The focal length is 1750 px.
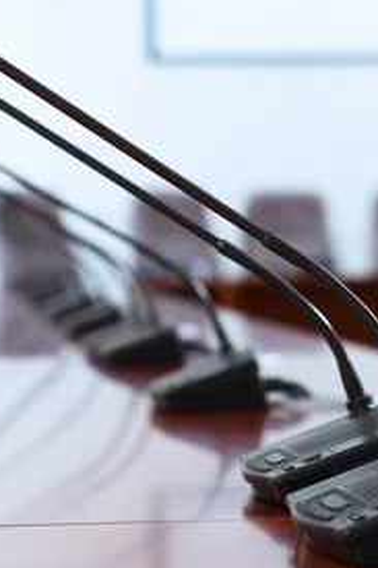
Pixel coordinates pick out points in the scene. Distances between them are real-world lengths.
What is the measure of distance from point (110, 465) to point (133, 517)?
0.96 feet

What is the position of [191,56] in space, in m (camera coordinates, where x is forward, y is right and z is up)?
(8.97, 0.01, 1.17)

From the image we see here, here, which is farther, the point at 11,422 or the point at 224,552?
the point at 11,422

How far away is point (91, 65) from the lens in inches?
353

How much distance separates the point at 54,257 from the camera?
7229 mm

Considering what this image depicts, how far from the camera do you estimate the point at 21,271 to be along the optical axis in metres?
7.62

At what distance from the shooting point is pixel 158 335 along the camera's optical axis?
2794mm

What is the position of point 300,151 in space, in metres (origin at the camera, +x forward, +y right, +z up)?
(9.12, 0.58, 0.69)

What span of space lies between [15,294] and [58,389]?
352cm

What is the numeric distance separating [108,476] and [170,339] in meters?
1.21

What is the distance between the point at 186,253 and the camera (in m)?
8.13

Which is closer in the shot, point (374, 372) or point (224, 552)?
point (224, 552)

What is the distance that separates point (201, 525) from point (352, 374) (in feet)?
0.58

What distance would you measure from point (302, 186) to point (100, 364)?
639cm

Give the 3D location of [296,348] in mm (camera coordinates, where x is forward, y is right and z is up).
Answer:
(3195, 195, -116)

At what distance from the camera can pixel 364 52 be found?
9.03 m

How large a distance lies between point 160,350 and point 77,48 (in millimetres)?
6338

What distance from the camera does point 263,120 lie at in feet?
29.8

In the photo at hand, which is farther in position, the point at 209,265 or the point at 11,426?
the point at 209,265

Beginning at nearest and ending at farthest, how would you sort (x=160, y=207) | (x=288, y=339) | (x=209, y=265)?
(x=160, y=207) → (x=288, y=339) → (x=209, y=265)

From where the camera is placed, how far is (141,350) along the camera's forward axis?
2783 mm

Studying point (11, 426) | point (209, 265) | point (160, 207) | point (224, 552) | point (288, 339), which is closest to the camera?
point (224, 552)

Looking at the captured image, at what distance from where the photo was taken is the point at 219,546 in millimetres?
1222
